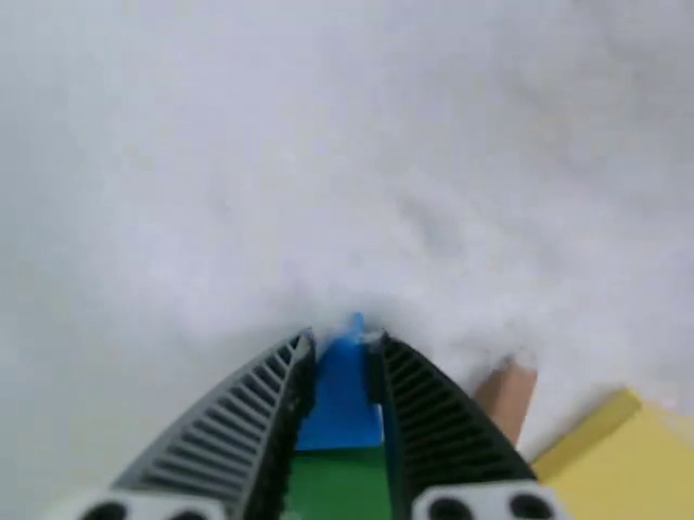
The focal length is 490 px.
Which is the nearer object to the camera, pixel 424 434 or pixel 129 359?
pixel 424 434

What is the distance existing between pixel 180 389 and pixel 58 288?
0.037 metres

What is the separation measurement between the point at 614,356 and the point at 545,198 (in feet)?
0.151

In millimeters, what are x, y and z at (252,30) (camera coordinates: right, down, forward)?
(-17, -42, 89)

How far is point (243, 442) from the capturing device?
0.089 meters

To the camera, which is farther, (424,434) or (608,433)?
(608,433)

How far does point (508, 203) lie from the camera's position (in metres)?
0.103

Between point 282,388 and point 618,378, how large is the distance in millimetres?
83

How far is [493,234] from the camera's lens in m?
0.106

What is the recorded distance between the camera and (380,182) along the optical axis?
0.101 metres

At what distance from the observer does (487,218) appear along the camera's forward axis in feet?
0.341

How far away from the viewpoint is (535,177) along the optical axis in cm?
10.1

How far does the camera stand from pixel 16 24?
88 mm

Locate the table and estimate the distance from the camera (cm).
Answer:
(326, 130), 9.6 cm

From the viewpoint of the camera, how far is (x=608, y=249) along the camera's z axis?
0.108 metres

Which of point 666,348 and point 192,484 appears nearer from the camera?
point 192,484

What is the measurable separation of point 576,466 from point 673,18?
0.335 feet

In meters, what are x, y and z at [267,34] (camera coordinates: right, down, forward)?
(-0.015, -0.041, 0.089)
